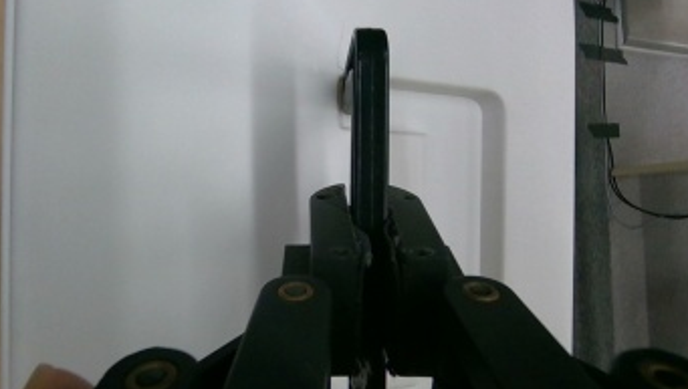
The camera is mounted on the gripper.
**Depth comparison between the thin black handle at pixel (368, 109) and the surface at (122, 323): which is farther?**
surface at (122, 323)

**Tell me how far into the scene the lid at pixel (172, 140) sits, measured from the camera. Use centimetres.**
16.4

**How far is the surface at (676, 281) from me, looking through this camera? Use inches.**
59.9

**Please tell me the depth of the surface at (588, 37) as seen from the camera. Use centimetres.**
139.5

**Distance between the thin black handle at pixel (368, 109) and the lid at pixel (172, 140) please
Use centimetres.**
10.1

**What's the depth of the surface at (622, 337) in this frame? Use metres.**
1.396

